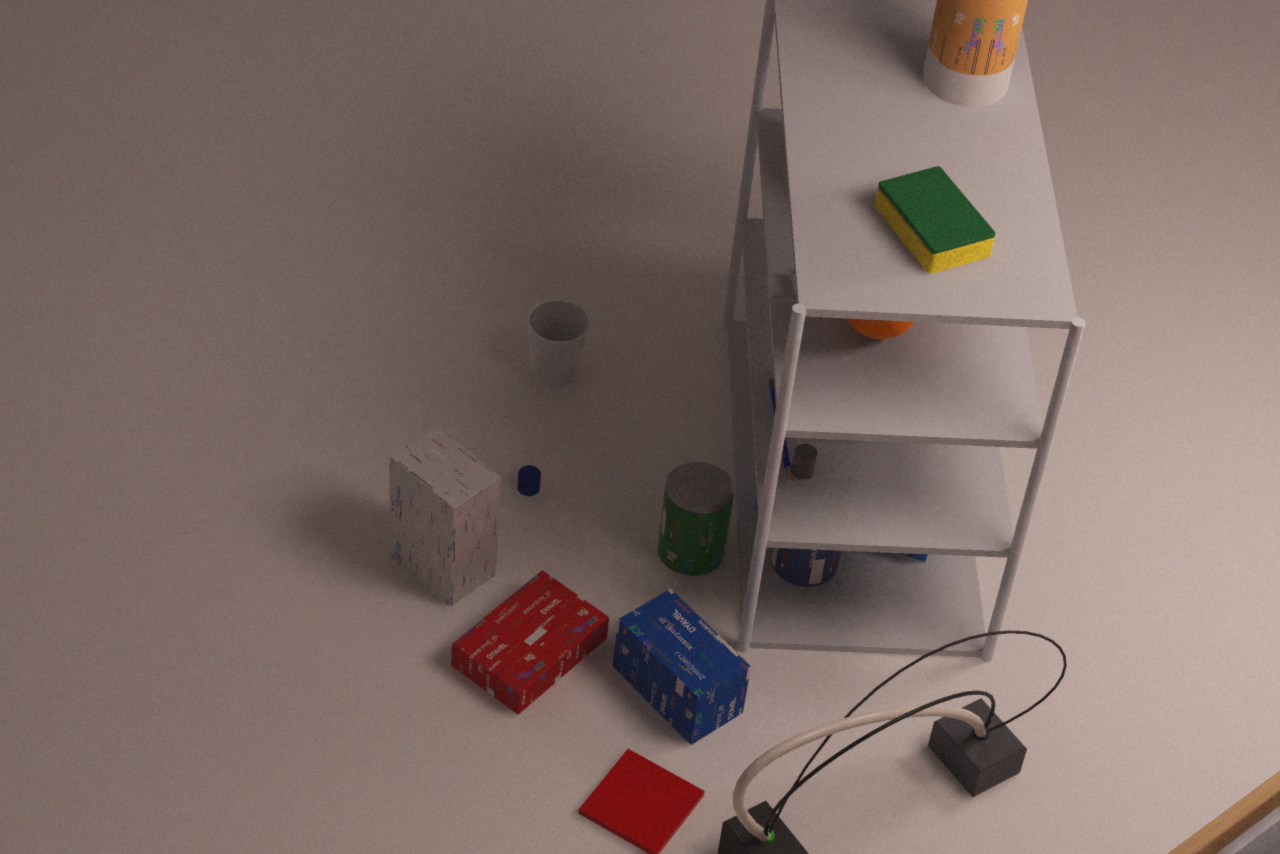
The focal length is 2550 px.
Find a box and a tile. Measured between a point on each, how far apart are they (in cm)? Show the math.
Box: pixel (681, 666), depth ≈ 258.4 cm
Tile: pixel (641, 802), depth ≈ 254.9 cm
Offset in the image plane ≈ 13.8 cm
Depth offset = 258.4 − 254.9 = 3.5 cm
Total distance = √(offset in the image plane² + depth offset²) = √(13.8² + 3.5²) = 14.2 cm
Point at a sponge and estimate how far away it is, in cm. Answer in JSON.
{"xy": [934, 219], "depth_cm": 241.1}
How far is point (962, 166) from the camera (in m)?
2.519
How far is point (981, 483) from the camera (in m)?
2.667
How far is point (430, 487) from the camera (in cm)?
262.2
